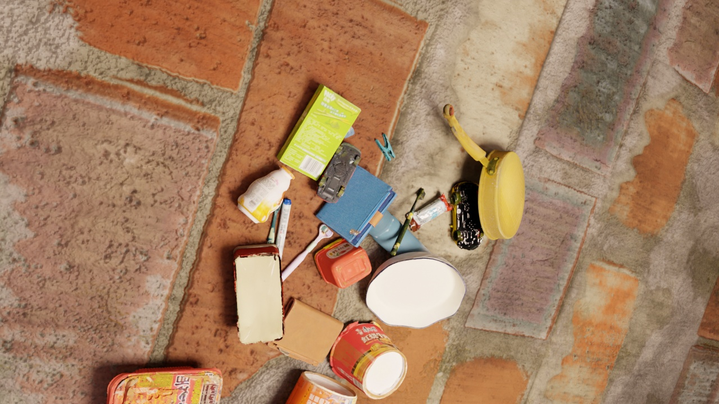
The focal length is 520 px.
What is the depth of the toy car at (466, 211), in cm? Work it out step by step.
Opposite edges: (461, 180), (469, 250)
Real size ≈ 15.4 cm
Apparent size = sqrt((469 - 461)^2 + (250 - 180)^2) = 70 px
Distance from the camera = focal length * real size / apparent size = 520 * 15.4 / 70 = 114.4 cm
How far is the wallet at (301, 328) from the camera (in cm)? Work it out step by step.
Opposite edges: (284, 319), (333, 344)
Real size ≈ 11.1 cm
Apparent size = sqrt((333 - 284)^2 + (344 - 319)^2) = 55 px
Distance from the camera = focal length * real size / apparent size = 520 * 11.1 / 55 = 104.9 cm
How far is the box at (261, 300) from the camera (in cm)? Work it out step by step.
Opposite edges: (255, 244), (262, 342)
Real size ≈ 17.7 cm
Apparent size = sqrt((262 - 255)^2 + (342 - 244)^2) = 98 px
Distance from the camera = focal length * real size / apparent size = 520 * 17.7 / 98 = 93.9 cm
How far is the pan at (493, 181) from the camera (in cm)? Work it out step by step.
Opposite edges: (449, 104), (495, 240)
Real size ≈ 30.0 cm
Apparent size = sqrt((495 - 449)^2 + (240 - 104)^2) = 144 px
Distance from the camera = focal length * real size / apparent size = 520 * 30.0 / 144 = 108.3 cm
